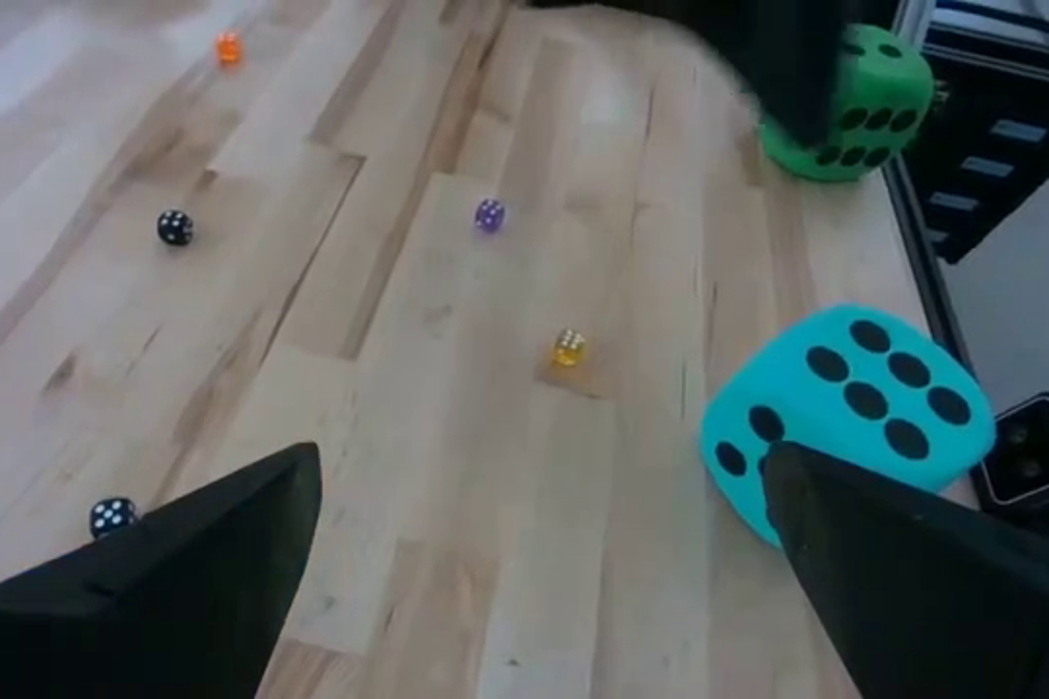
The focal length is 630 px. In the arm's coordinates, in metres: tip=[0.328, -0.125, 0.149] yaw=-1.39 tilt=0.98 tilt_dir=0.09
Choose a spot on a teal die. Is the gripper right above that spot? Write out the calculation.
Teal die: pixel (849, 389)
Spot straight below the gripper: (459, 650)
Gap right in the picture ≈ 0.139 m
Gap up in the picture ≈ 0.080 m
Picture right, in the arm's axes = (cos(yaw), sin(yaw)) = (cos(-1.39), sin(-1.39)) = (0.180, -0.984)
Picture up, in the arm's axes = (-sin(yaw), cos(yaw)) = (0.984, 0.180)
Move = gap right * picture right + gap up * picture up = 0.139 * (0.180, -0.984) + 0.080 * (0.984, 0.180) = (0.104, -0.122) m
Goal = tip + move = (0.328, -0.125) + (0.104, -0.122) = (0.432, -0.247) m
Distance to move = sqrt(0.104^2 + (-0.122)^2) = 0.160 m
Lined up (within 0.02 m)? 0.160 >= 0.02, so no
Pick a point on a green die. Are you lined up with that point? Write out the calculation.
Green die: pixel (884, 94)
Spot straight below the gripper: (459, 650)
Gap right in the picture ≈ 0.258 m
Gap up in the picture ≈ 0.325 m
Picture right, in the arm's axes = (cos(yaw), sin(yaw)) = (cos(-1.39), sin(-1.39)) = (0.180, -0.984)
Picture up, in the arm's axes = (-sin(yaw), cos(yaw)) = (0.984, 0.180)
Move = gap right * picture right + gap up * picture up = 0.258 * (0.180, -0.984) + 0.325 * (0.984, 0.180) = (0.366, -0.195) m
Goal = tip + move = (0.328, -0.125) + (0.366, -0.195) = (0.694, -0.320) m
Distance to move = sqrt(0.366^2 + (-0.195)^2) = 0.415 m
Lined up (within 0.02 m)? 0.415 >= 0.02, so no
